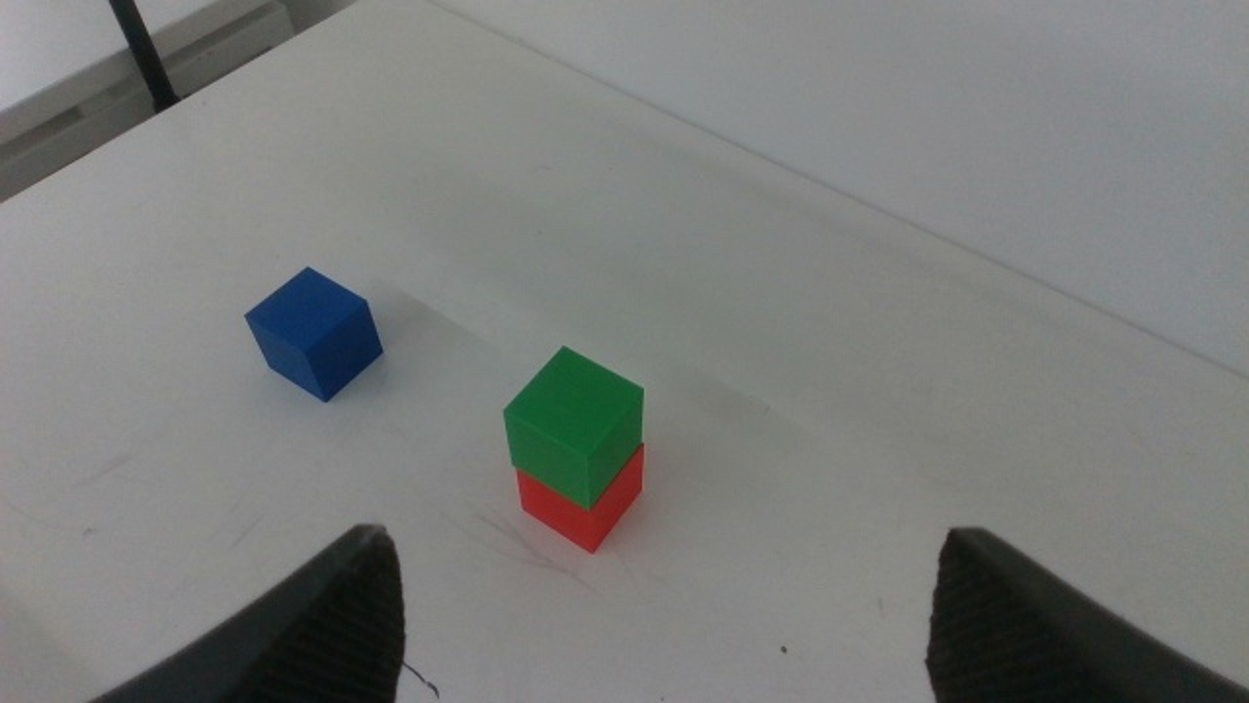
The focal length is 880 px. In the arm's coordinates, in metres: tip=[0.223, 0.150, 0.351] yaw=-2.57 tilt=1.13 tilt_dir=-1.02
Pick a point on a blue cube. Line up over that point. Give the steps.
Blue cube: at (313, 332)
Spot straight below the gripper: below the picture
Gap right in the picture ≈ -0.178 m
Gap up in the picture ≈ 0.307 m
Picture right, in the arm's axes = (cos(yaw), sin(yaw)) = (cos(-2.57), sin(-2.57)) = (-0.841, -0.541)
Picture up, in the arm's axes = (-sin(yaw), cos(yaw)) = (0.541, -0.841)
Move = gap right × picture right + gap up × picture up = -0.178 × (-0.841, -0.541) + 0.307 × (0.541, -0.841) = (0.316, -0.162) m
Target = tip + move = (0.223, 0.150) + (0.316, -0.162) = (0.539, -0.012) m
Length of the move = √(0.316² + (-0.162)²) = 0.355 m
Lined up before the move (within 0.02 m)? 0.355 ≥ 0.02, so no
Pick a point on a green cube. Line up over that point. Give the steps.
Green cube: at (574, 414)
Spot straight below the gripper: below the picture
Gap right in the picture ≈ -0.023 m
Gap up in the picture ≈ 0.218 m
Picture right, in the arm's axes = (cos(yaw), sin(yaw)) = (cos(-2.57), sin(-2.57)) = (-0.841, -0.541)
Picture up, in the arm's axes = (-sin(yaw), cos(yaw)) = (0.541, -0.841)
Move = gap right × picture right + gap up × picture up = -0.023 × (-0.841, -0.541) + 0.218 × (0.541, -0.841) = (0.137, -0.171) m
Target = tip + move = (0.223, 0.150) + (0.137, -0.171) = (0.360, -0.021) m
Length of the move = √(0.137² + (-0.171)²) = 0.219 m
Lined up before the move (within 0.02 m)? 0.219 ≥ 0.02, so no
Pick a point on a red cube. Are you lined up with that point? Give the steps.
Red cube: at (588, 524)
Spot straight below the gripper: below the picture
Gap right in the picture ≈ -0.016 m
Gap up in the picture ≈ 0.204 m
Picture right, in the arm's axes = (cos(yaw), sin(yaw)) = (cos(-2.57), sin(-2.57)) = (-0.841, -0.541)
Picture up, in the arm's axes = (-sin(yaw), cos(yaw)) = (0.541, -0.841)
Move = gap right × picture right + gap up × picture up = -0.016 × (-0.841, -0.541) + 0.204 × (0.541, -0.841) = (0.124, -0.163) m
Target = tip + move = (0.223, 0.150) + (0.124, -0.163) = (0.347, -0.013) m
Length of the move = √(0.124² + (-0.163)²) = 0.205 m
Lined up (within 0.02 m)? 0.205 ≥ 0.02, so no
